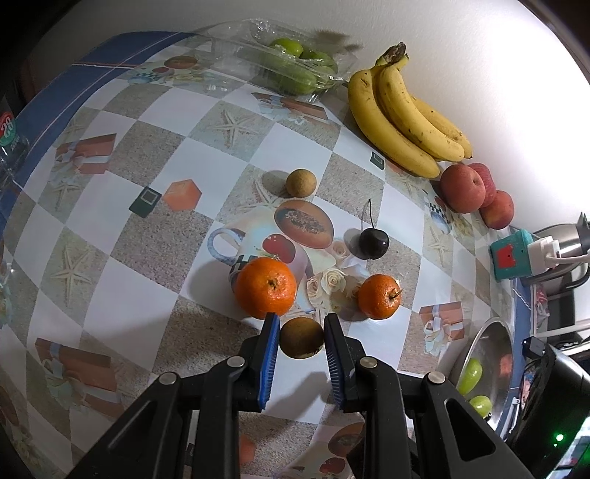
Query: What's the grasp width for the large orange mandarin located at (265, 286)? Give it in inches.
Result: roughly 1.5 in
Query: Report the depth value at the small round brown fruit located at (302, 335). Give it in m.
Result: roughly 0.115 m
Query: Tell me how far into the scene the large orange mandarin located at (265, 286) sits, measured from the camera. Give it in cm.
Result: roughly 13.1 cm
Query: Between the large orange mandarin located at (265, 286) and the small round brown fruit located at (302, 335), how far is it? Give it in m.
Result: roughly 0.036 m
